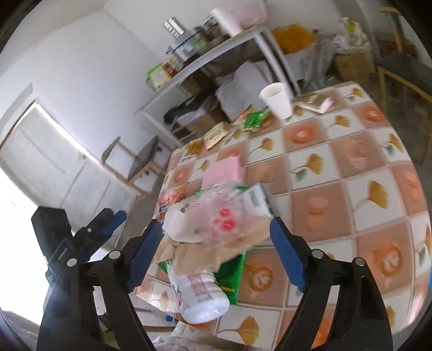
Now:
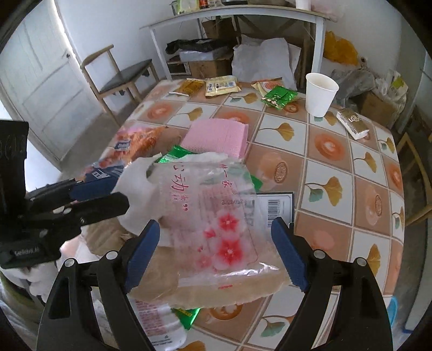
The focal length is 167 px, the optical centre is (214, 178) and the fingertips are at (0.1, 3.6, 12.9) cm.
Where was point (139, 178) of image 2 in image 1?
[175, 213]
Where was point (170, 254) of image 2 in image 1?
[201, 245]
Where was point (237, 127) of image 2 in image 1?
[231, 160]
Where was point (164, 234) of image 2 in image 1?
[196, 236]
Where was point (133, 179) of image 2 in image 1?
[172, 216]
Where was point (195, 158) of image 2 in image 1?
[206, 190]
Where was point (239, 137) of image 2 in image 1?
[234, 166]
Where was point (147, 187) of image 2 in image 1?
[182, 217]
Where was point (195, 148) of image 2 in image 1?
[209, 187]
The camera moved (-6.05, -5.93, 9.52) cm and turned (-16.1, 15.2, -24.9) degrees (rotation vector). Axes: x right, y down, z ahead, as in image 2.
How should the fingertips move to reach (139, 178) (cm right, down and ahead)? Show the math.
Match in image 1: (175, 213)
Lens distortion: small
Without the rotation = (175, 213) rotated by (16.1, -15.2, 24.9) degrees = (123, 136)
Disparity in y = 136 − 178 = -42 px
Pixels from centre = 136 − 178 = -42 px
Depth = (focal length × move down − pixels from centre × move ahead) / disparity = (167 × (-5.93) − (-42) × 9.52) / (-42) = (-990.31 − (-399.84)) / (-42) = -590.47 / (-42) = 14.1 cm
Right of the camera ≈ -6.7 cm
Down from the camera ≈ 0.0 cm
From the fingertips = (right, down, depth) − fingertips = (-6.7, 0.0, 14.1) − (0.1, 3.6, 12.9) = (-6.8, -3.6, 1.2) cm
Is that point where the fingertips would close? no
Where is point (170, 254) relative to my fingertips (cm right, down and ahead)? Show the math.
Match in image 1: (201, 245)
Lens distortion: noticeable, but triangulation still works here
Without the rotation = (201, 245) rotated by (16.1, -15.2, 24.9) degrees = (140, 178)
Disparity in y = 178 − 254 = -76 px
Pixels from centre = 178 − 178 = 0 px
Depth = (focal length × move down − pixels from centre × move ahead) / disparity = (167 × (-5.93) − 0 × 9.52) / (-76) = (-990.31 − 0) / (-76) = -990.31 / (-76) = 13.0 cm
Right of the camera ≈ -3.8 cm
Down from the camera ≈ 6.6 cm
From the fingertips = (right, down, depth) − fingertips = (-3.8, 6.6, 13.0) − (0.1, 3.6, 12.9) = (-3.9, 3.0, 0.1) cm
Is that point where the fingertips would close? no
